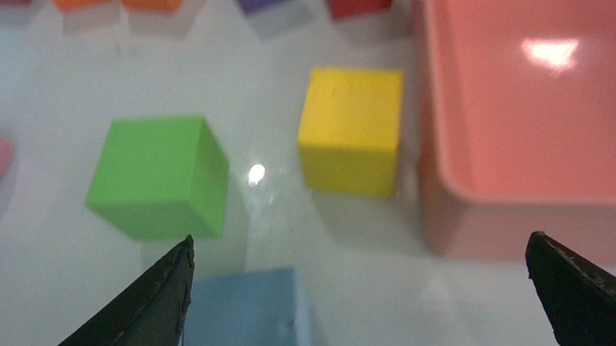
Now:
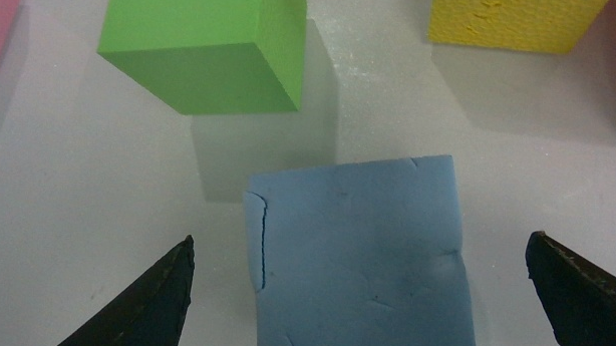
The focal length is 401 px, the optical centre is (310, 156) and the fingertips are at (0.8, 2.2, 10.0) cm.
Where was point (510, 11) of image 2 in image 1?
[348, 175]
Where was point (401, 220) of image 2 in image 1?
[263, 307]
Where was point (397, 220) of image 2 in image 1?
[261, 307]
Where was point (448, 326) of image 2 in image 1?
out of view
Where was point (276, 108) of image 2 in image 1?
[204, 237]
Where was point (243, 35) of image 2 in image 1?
[180, 196]
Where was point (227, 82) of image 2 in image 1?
[169, 221]
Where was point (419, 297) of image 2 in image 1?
out of view
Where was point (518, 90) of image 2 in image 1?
[364, 221]
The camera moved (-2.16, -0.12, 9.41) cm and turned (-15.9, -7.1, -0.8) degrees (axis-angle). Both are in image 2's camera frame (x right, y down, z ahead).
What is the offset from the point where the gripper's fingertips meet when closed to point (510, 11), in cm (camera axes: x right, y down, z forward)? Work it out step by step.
Match in image 1: (348, 175)
Lens distortion: small
With the camera's turn undone = (348, 175) rotated by (15.9, 7.1, 0.8) degrees = (402, 62)
Shift in x = 402 − 510 = -108 px
Pixels from centre = 402 − 310 = 92 px
Depth = (focal length × move right − pixels from centre × move ahead) / shift = (401 × (-2.16) − 92 × 9.41) / (-108) = (-866.16 − 865.72) / (-108) = -1731.88 / (-108) = 16.0 cm
Right of the camera = (x − centre x) × depth / focal length = (510 − 310) × 16.0 / 401 = 8.0 cm
Down from the camera = (y − centre y) × depth / focal length = (11 − 156) × 16.0 / 401 = -5.8 cm
Offset = (right, down, depth) − fingertips = (8.0, -5.8, 16.0) − (0.8, 2.2, 10.0) = (7.2, -8.0, 6.0) cm
Between the fingers? no
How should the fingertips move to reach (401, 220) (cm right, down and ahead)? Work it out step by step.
Match in image 1: (263, 307)
Lens distortion: small
With the camera's turn undone = (263, 307) rotated by (15.9, 7.1, 0.8) degrees = (313, 188)
Shift in x = 313 − 401 = -88 px
Pixels from centre = 313 − 310 = 3 px
Depth = (focal length × move right − pixels from centre × move ahead) / shift = (401 × (-2.16) − 3 × 9.41) / (-88) = (-866.16 − 28.23) / (-88) = -894.39 / (-88) = 10.2 cm
Right of the camera = (x − centre x) × depth / focal length = (401 − 310) × 10.2 / 401 = 2.3 cm
Down from the camera = (y − centre y) × depth / focal length = (220 − 156) × 10.2 / 401 = 1.6 cm
Offset = (right, down, depth) − fingertips = (2.3, 1.6, 10.2) − (0.8, 2.2, 10.0) = (1.5, -0.6, 0.2) cm
Between the fingers? yes
